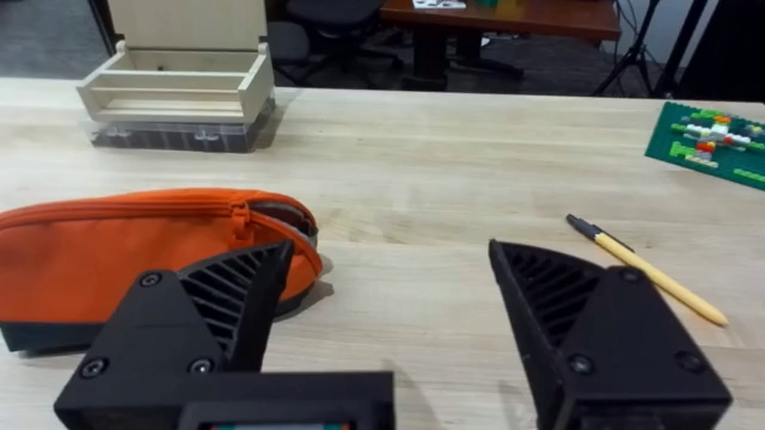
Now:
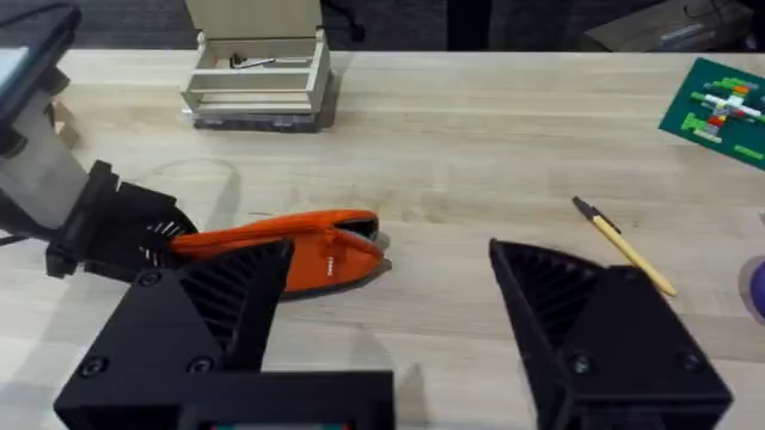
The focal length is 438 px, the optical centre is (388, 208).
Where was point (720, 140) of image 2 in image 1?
[716, 164]
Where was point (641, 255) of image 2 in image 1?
[666, 276]
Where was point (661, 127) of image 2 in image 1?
[647, 154]
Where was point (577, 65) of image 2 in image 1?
[545, 104]
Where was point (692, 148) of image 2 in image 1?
[688, 173]
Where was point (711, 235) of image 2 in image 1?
[743, 257]
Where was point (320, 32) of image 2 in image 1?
[264, 45]
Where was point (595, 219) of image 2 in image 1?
[599, 237]
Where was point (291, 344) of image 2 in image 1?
hidden
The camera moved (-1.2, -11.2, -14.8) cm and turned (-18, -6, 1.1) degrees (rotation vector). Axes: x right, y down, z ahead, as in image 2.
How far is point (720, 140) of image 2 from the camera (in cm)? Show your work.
Match in image 1: (716, 164)
Lens distortion: small
Corrected for the turn = (716, 164) rotated by (18, 6, -1.1) degrees = (829, -5)
Shift in y = -5 − 140 = -145 px
Pixels from centre = -5 − 208 = -213 px
Depth = (focal length × move down − pixels from centre × move ahead) ÷ shift = (438 × (-11.2) − (-213) × (-14.8)) ÷ (-145) = (-4905.6 − 3152.4) ÷ (-145) = -8058 ÷ (-145) = 55.6 cm
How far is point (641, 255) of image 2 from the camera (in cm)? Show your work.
Match in image 1: (666, 276)
Lens distortion: small
Corrected for the turn = (666, 276) rotated by (18, 6, -1.1) degrees = (736, 131)
Shift in y = 131 − 255 = -124 px
Pixels from centre = 131 − 208 = -77 px
Depth = (focal length × move down − pixels from centre × move ahead) ÷ shift = (438 × (-11.2) − (-77) × (-14.8)) ÷ (-124) = (-4905.6 − 1139.6) ÷ (-124) = -6045.2 ÷ (-124) = 48.8 cm
